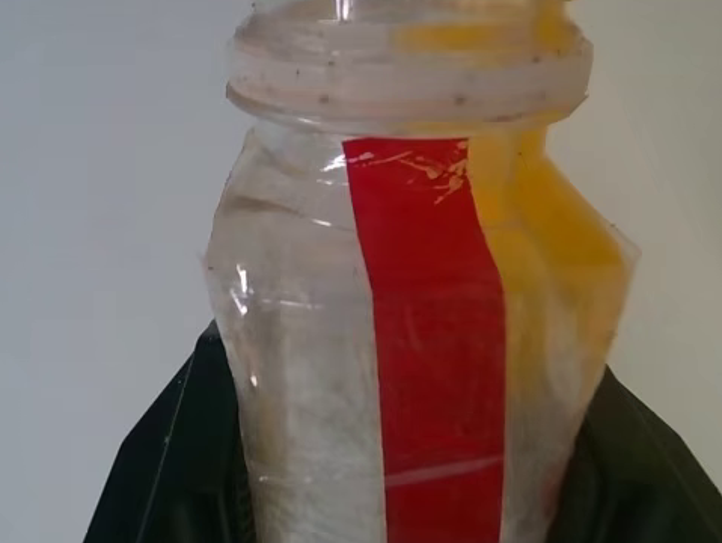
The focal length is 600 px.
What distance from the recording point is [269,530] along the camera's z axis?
0.071 metres

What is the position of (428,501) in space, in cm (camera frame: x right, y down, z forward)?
(0.7, 2.5, 6.5)

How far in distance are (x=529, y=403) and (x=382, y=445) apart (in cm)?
1.6

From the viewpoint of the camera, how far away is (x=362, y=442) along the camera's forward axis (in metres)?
0.064

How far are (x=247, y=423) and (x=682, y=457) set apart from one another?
0.154ft

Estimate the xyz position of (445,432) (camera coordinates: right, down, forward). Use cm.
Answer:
(0.9, 1.7, 6.3)

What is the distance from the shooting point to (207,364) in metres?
0.073

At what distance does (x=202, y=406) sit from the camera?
0.222ft

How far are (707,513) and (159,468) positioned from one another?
56mm

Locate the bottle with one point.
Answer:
[410, 299]

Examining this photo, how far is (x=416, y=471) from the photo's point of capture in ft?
0.210

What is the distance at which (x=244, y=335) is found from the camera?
0.066 m

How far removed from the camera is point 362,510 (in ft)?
0.218

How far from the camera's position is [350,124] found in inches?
2.60
